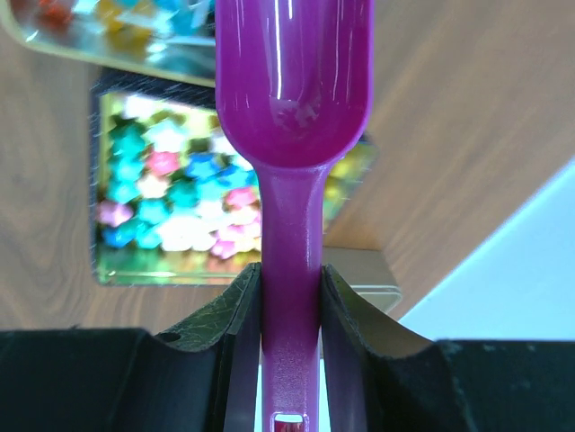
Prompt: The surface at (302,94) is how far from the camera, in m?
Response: The distance between the lens and the surface at (302,94) is 0.109 m.

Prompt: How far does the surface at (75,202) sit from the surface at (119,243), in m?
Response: The surface at (119,243) and the surface at (75,202) are 0.045 m apart.

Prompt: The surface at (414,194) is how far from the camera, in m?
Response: The estimated depth of the surface at (414,194) from the camera is 0.373 m.

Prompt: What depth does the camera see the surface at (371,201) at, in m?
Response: The surface at (371,201) lies at roughly 0.363 m from the camera.

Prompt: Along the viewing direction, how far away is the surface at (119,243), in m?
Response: From where the picture was taken, the surface at (119,243) is about 0.290 m away.

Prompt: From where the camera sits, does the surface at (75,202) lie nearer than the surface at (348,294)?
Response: Nope

